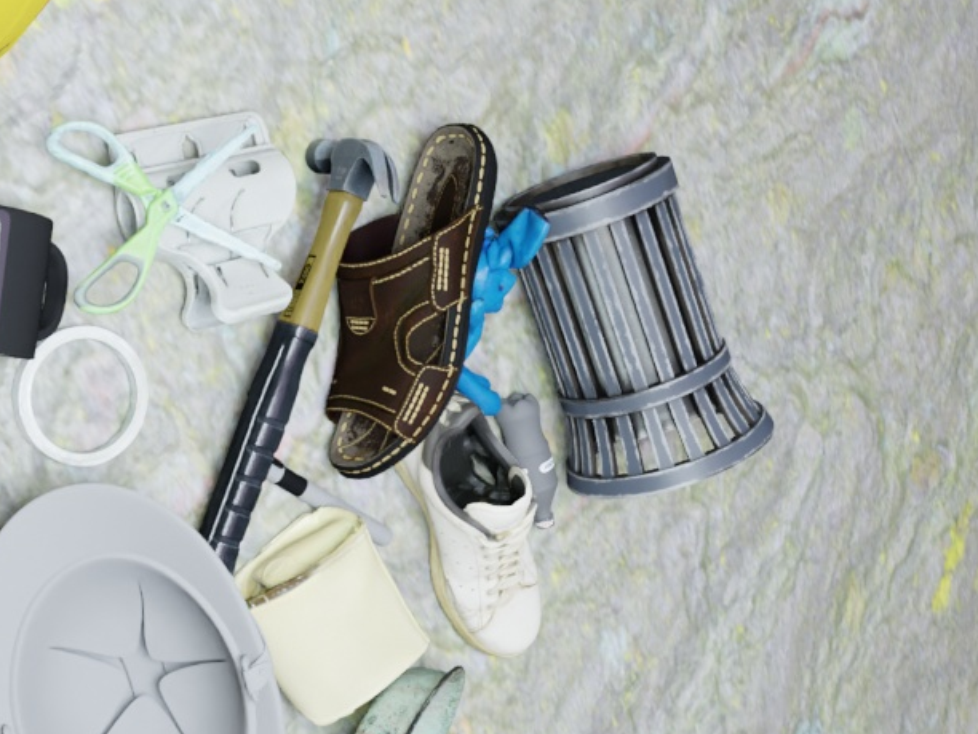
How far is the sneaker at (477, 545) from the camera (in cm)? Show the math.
Opposite edges: (445, 418), (518, 655)
Real span across the line of sight ≈ 18.6 cm
Span in pixels = √((518 − 445)² + (655 − 418)²) = 248 px
Focal length ≈ 1470 px
Depth = focal length × real span ÷ span in pixels = 1470 × 18.6 ÷ 248 = 110.3 cm
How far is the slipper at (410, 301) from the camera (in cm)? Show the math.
Opposite edges: (437, 127), (371, 477)
Real span across the line of sight ≈ 25.2 cm
Span in pixels = √((437 − 371)² + (477 − 127)²) = 356 px
Depth = focal length × real span ÷ span in pixels = 1470 × 25.2 ÷ 356 = 104.1 cm
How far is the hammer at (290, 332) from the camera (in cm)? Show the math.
Opposite edges: (355, 137), (232, 573)
Real span across the line of sight ≈ 31.1 cm
Span in pixels = √((355 − 232)² + (573 − 137)²) = 453 px
Depth = focal length × real span ÷ span in pixels = 1470 × 31.1 ÷ 453 = 100.9 cm
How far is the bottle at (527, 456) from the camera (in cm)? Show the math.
Opposite edges: (511, 392), (547, 526)
Real span across the line of sight ≈ 11.0 cm
Span in pixels = √((547 − 511)² + (526 − 392)²) = 139 px
Depth = focal length × real span ÷ span in pixels = 1470 × 11.0 ÷ 139 = 116.3 cm
